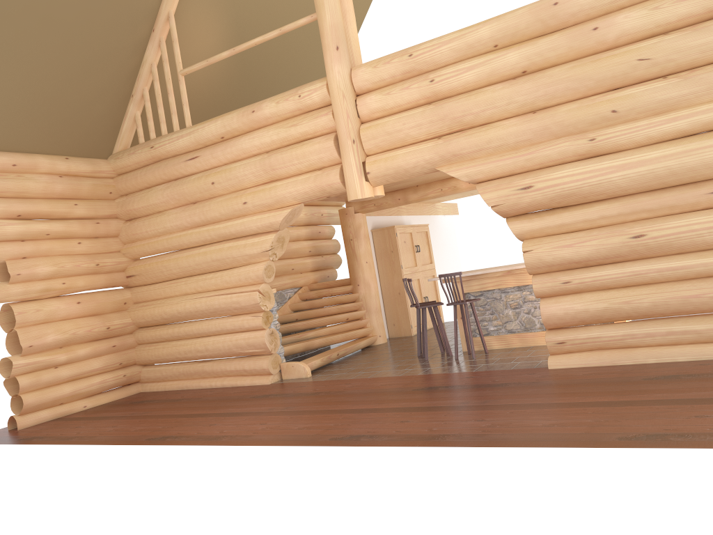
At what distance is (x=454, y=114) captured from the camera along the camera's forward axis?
26.6 feet

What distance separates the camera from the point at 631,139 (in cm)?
710

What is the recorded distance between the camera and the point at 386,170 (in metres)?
8.66

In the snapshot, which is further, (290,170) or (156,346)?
(156,346)

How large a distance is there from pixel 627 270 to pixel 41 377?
8.82 meters

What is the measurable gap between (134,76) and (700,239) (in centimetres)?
941

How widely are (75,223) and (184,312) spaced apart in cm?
244

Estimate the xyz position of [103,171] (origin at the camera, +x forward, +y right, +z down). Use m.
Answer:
(11.38, -4.67, -1.77)

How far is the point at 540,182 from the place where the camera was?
7.55m

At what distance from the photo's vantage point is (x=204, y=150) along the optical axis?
34.2ft

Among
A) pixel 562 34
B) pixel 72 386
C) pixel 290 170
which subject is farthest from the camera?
pixel 72 386

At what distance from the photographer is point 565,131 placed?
7453 mm

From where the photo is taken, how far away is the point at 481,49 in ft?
26.1

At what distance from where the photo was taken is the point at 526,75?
774 centimetres

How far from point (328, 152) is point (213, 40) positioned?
15.3 ft

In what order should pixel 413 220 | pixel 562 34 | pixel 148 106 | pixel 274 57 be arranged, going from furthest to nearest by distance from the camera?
pixel 413 220 > pixel 274 57 > pixel 148 106 > pixel 562 34

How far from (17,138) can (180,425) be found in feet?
18.5

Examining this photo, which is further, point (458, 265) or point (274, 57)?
point (458, 265)

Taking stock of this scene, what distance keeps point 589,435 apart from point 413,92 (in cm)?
524

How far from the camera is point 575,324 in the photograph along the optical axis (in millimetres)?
7593

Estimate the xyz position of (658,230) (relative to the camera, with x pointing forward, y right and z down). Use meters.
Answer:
(6.98, 3.41, -0.42)

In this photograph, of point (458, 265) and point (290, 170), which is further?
point (458, 265)

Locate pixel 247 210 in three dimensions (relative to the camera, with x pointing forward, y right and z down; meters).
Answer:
(10.00, -1.76, -0.93)
